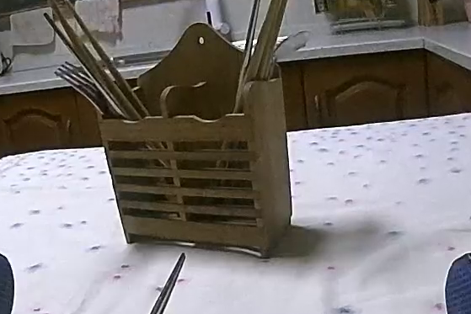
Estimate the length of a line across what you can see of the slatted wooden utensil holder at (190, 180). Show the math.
True span ≈ 15.5 cm
Opposite edges: (116, 201), (288, 162)
Span in the image = sqrt((288 - 116)^2 + (201 - 162)^2) = 176 px
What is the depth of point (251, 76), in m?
0.390
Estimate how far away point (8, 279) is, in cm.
10.2
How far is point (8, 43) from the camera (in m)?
2.159
